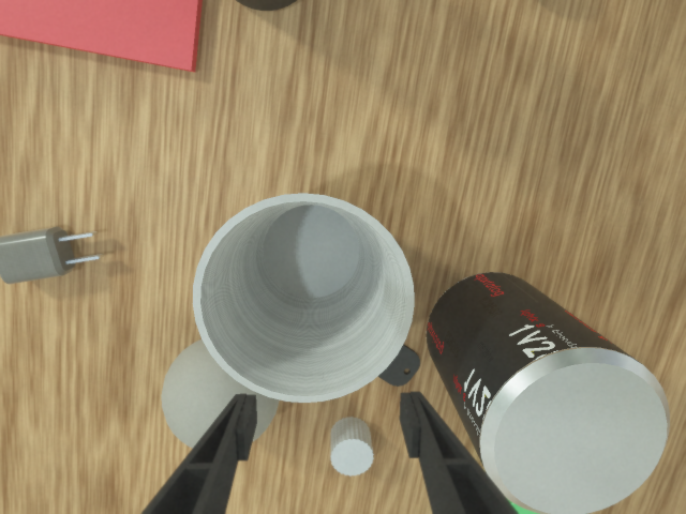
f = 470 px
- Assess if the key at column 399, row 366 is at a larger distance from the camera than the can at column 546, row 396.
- Yes
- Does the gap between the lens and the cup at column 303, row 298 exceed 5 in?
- Yes
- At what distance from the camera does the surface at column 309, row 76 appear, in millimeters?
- Depth: 246 mm.
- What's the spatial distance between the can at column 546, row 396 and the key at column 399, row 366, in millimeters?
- roughly 121 mm
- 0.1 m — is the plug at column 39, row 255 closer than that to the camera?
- No
